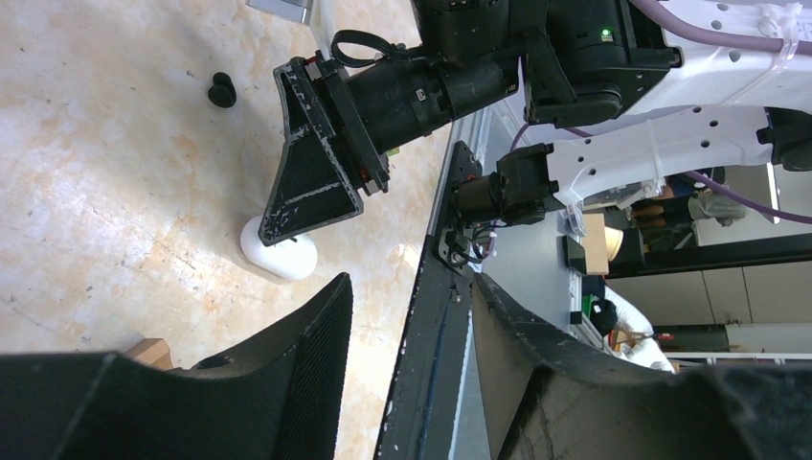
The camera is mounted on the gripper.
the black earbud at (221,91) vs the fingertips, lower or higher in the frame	higher
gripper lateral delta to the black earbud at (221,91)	left 14.5 cm
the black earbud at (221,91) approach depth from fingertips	20.0 cm
